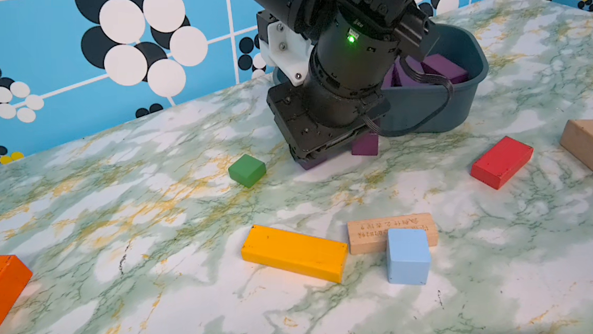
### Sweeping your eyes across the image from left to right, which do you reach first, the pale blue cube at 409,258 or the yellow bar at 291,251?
The yellow bar.

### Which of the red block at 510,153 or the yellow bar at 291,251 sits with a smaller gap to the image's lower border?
The yellow bar.

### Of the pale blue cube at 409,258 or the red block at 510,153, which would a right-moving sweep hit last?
The red block.

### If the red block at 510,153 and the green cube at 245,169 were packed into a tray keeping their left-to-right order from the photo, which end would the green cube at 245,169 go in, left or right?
Left.

